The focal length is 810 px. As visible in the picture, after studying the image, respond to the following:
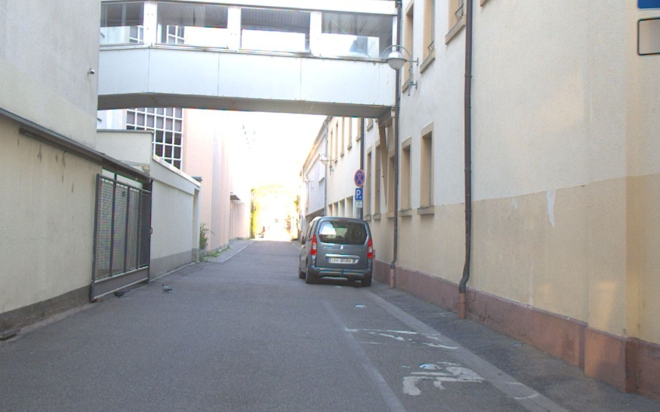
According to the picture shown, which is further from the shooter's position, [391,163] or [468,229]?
[391,163]

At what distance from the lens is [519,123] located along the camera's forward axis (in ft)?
34.2

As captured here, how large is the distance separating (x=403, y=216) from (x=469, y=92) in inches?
271

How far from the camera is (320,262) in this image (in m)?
21.6

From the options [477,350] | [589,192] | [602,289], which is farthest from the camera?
[477,350]

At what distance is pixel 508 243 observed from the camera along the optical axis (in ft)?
35.6

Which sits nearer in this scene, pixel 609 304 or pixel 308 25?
pixel 609 304

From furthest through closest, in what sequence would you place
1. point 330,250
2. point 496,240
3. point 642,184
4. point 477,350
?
point 330,250
point 496,240
point 477,350
point 642,184

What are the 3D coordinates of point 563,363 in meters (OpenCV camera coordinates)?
(2.46, 1.59, 8.56)

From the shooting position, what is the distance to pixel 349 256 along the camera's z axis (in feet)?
70.8

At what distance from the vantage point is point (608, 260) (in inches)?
285

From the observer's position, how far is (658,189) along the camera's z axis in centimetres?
657

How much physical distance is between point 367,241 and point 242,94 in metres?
5.02

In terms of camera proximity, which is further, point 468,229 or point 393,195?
point 393,195

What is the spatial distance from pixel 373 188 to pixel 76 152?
15.4 m

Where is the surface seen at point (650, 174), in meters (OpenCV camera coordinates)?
(2.66, -0.25, 6.67)

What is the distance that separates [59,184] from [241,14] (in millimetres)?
10641

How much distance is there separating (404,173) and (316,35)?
13.6 ft

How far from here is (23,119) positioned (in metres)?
9.27

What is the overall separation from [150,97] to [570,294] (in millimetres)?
14146

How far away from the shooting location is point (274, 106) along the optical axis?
837 inches

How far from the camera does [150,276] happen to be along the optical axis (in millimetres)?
18832

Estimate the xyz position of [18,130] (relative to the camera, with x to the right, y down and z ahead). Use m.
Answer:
(-3.48, -0.81, 9.01)
